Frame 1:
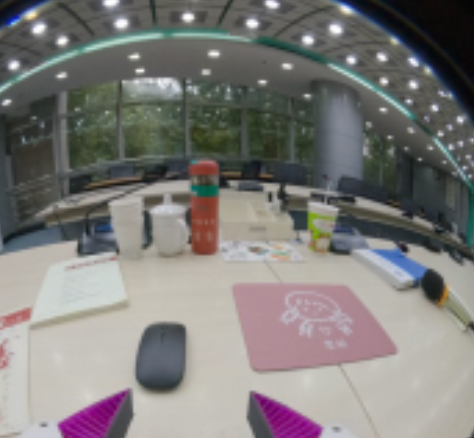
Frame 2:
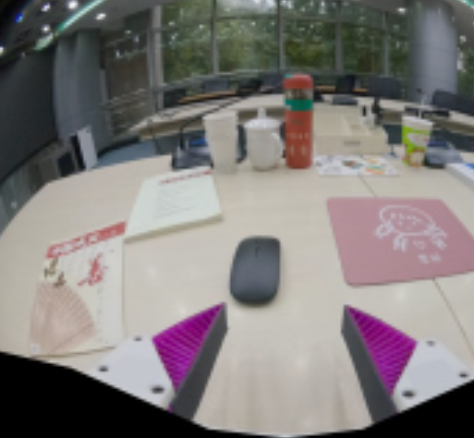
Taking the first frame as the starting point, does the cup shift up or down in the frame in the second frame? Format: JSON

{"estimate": "up"}

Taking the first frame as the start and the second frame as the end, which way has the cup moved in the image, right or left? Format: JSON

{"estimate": "right"}

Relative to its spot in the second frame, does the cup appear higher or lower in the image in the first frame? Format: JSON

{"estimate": "lower"}

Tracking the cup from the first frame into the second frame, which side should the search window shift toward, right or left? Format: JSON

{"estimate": "right"}

